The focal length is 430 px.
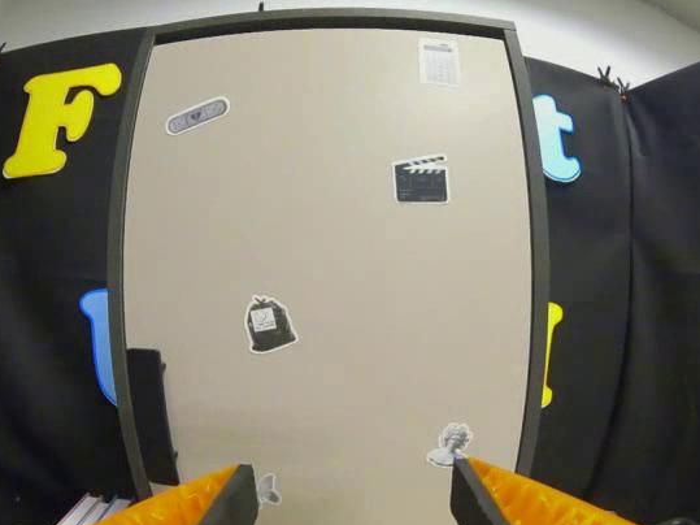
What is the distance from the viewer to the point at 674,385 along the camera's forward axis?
802 millimetres

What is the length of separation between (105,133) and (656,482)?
1.662 metres

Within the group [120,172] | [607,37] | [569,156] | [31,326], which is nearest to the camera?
[120,172]

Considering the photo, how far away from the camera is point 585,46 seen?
109.3 centimetres

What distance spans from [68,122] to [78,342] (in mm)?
564

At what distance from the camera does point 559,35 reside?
107.7cm

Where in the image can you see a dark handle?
(150, 412)

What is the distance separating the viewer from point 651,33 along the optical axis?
1.167 m

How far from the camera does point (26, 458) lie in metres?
0.670

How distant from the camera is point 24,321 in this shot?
71.7 cm

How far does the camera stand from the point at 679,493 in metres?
0.666

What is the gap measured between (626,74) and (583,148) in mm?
620

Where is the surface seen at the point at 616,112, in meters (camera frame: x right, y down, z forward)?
(0.709, -0.476, 0.917)

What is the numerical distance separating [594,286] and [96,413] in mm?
1163

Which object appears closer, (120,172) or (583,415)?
(120,172)

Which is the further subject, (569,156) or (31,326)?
(569,156)

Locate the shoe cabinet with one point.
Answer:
[330, 322]

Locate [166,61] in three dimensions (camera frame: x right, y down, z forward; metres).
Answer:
(-0.178, -0.228, 0.347)

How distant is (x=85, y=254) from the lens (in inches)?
30.29
